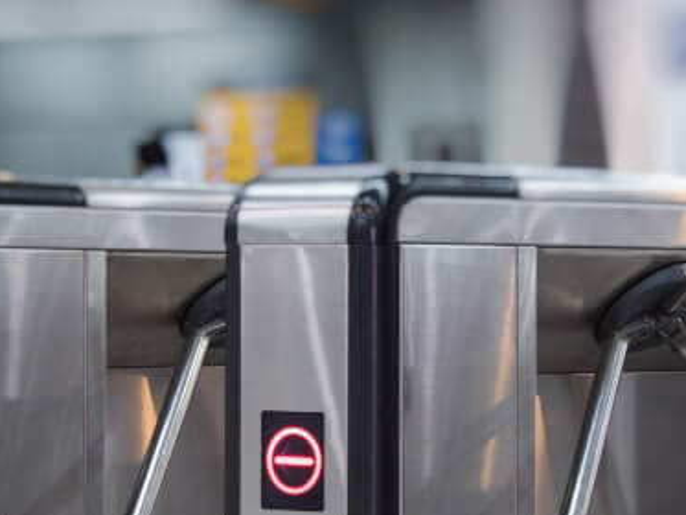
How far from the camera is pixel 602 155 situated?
20.0 feet

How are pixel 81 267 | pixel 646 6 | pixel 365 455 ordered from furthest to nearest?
pixel 646 6 → pixel 81 267 → pixel 365 455

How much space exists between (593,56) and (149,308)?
8.67 feet

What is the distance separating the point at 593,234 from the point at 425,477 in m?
0.44

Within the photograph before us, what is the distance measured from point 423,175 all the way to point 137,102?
367 centimetres

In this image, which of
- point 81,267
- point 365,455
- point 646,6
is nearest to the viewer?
point 365,455

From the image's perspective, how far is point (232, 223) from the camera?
3104mm

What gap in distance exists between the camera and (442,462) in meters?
3.09

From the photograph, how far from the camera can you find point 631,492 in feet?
12.5

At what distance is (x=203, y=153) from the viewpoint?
21.6 feet

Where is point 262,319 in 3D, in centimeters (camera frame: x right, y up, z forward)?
(-11, -8, 307)

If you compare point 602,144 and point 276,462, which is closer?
point 276,462

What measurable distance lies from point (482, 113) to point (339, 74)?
48 cm

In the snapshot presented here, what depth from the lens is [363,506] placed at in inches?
119

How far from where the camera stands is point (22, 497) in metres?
3.58

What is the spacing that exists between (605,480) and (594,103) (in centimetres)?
255

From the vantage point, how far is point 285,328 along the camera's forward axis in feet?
10.0

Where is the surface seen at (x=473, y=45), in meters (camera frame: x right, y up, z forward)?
(0.37, 0.60, 6.38)

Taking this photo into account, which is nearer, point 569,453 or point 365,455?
point 365,455

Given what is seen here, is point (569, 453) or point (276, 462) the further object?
point (569, 453)

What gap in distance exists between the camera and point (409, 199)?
3.03 meters

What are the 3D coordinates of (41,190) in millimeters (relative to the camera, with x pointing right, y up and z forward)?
(-470, 105, 3563)

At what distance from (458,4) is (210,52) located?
79cm
